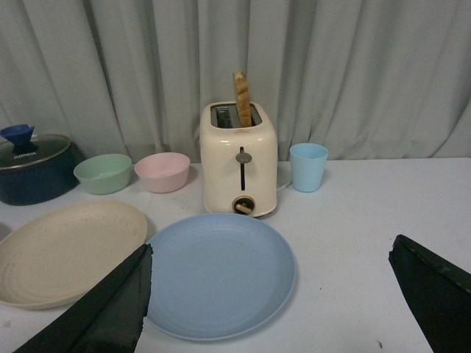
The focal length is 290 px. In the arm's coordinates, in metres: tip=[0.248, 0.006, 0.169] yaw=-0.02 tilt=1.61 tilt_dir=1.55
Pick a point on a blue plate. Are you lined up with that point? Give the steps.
Blue plate: pixel (221, 274)
Spot straight below the gripper: below the picture
Gap right in the picture ≈ -0.036 m
Gap up in the picture ≈ 0.228 m
Picture right, in the arm's axes = (cos(yaw), sin(yaw)) = (cos(-0.02), sin(-0.02)) = (1.000, -0.020)
Picture up, in the arm's axes = (-sin(yaw), cos(yaw)) = (0.020, 1.000)
Move = gap right · picture right + gap up · picture up = -0.036 · (1.000, -0.020) + 0.228 · (0.020, 1.000) = (-0.031, 0.229) m
Goal = tip + move = (0.248, 0.006) + (-0.031, 0.229) = (0.217, 0.235) m
Length of the move = √((-0.031)² + 0.229²) = 0.231 m
Lined up (within 0.02 m)? 0.231 ≥ 0.02, so no
